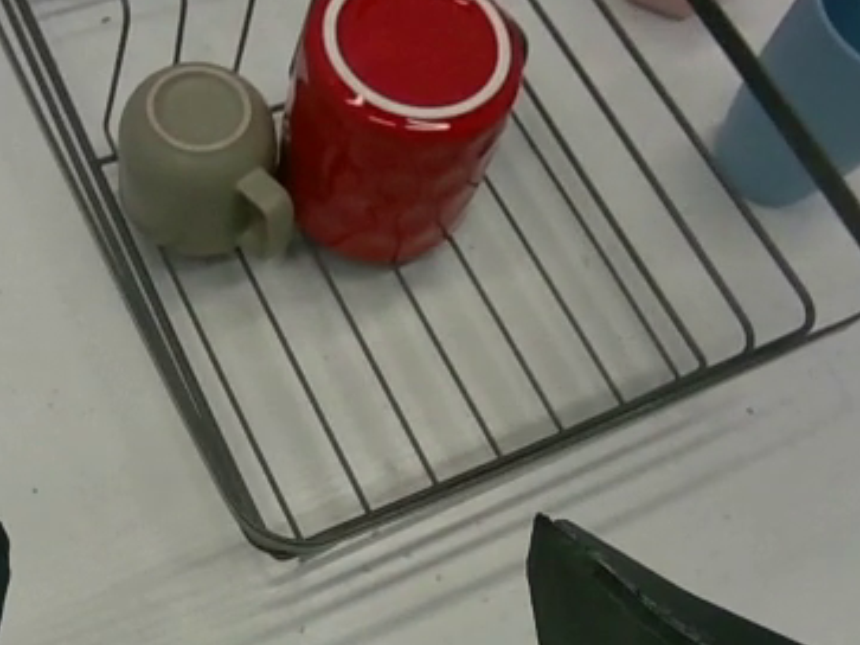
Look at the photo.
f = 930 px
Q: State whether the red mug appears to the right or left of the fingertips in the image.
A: right
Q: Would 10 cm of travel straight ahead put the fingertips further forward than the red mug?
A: no
